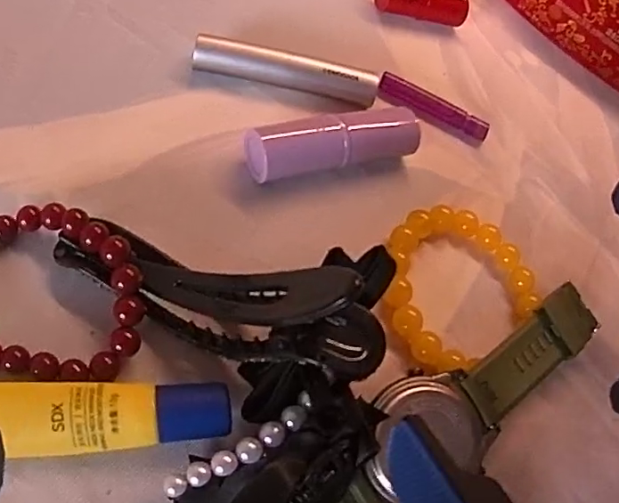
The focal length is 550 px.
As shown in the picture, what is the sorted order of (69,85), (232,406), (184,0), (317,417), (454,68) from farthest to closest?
(454,68), (184,0), (69,85), (232,406), (317,417)

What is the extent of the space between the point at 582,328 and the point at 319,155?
0.13m

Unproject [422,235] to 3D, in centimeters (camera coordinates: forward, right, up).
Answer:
(22.0, 4.6, 0.7)

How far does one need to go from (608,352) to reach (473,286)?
3.17 inches

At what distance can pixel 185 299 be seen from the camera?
166 millimetres

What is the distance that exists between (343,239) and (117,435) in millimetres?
114

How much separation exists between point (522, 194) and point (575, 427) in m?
0.11

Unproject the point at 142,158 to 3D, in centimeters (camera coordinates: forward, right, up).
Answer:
(20.8, -6.5, 3.8)

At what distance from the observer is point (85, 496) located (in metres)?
0.14

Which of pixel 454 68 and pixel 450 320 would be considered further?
pixel 454 68

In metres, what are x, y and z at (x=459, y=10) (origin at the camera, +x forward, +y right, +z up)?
(0.298, 0.095, 0.143)

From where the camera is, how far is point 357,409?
158mm

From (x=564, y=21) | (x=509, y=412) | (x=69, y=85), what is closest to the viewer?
(x=509, y=412)

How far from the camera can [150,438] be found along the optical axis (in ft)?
0.48

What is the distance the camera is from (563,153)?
28.4 cm

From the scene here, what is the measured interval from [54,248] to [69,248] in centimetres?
1.4

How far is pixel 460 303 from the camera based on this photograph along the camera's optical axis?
0.21m

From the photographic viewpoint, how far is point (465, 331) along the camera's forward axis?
0.686ft

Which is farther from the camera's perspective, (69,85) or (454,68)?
(454,68)

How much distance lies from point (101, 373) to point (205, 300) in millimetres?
40

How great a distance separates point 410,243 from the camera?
0.700 ft

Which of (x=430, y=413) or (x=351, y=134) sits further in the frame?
(x=351, y=134)

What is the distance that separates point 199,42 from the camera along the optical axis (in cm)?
22.7
